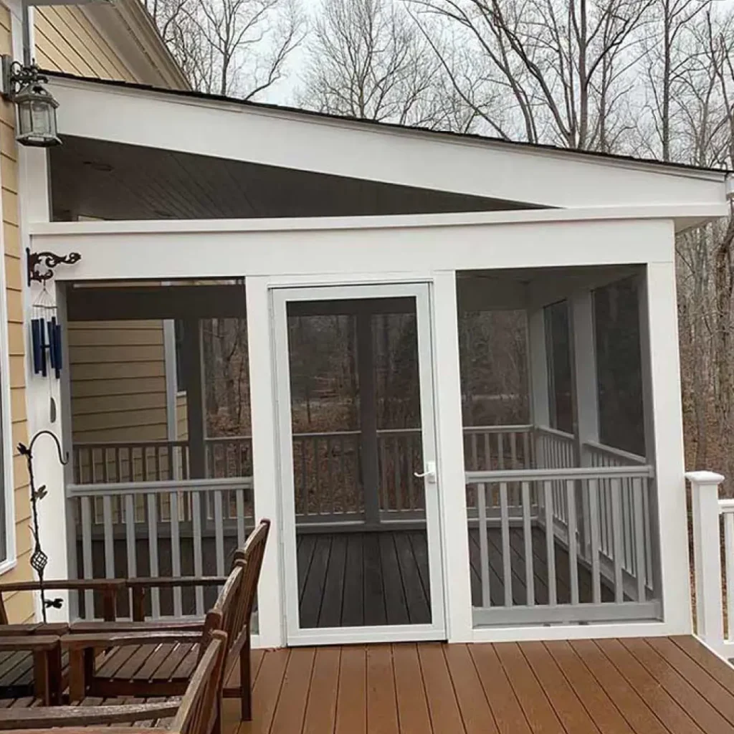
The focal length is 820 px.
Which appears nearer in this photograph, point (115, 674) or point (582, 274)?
point (115, 674)

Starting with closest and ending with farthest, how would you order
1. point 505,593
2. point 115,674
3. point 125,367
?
point 115,674
point 505,593
point 125,367

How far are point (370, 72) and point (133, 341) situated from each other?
663 cm

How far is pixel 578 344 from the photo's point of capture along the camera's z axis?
18.8 feet

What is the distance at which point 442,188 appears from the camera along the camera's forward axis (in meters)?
4.75

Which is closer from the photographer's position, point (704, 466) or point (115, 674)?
point (115, 674)

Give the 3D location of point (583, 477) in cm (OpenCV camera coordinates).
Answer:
(126, 64, 480)

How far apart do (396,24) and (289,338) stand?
9.91 meters

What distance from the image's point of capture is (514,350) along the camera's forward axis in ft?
16.8

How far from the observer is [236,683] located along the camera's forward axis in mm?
4082

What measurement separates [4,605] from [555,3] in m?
11.8

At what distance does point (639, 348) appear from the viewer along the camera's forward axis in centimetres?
494

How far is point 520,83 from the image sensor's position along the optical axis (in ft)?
41.4

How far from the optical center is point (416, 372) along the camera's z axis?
475 centimetres

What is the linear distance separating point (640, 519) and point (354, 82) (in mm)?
9858

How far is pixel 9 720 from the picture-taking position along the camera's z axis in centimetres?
228

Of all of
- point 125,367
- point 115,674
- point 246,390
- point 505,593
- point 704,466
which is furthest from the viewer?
point 704,466

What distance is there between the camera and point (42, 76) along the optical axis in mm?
4285

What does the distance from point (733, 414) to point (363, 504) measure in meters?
7.34

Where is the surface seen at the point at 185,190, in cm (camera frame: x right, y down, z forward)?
(-131, -128, 596)

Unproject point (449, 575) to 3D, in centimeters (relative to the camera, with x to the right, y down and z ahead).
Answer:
(47, 119, 469)

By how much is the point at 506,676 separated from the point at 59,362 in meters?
2.93
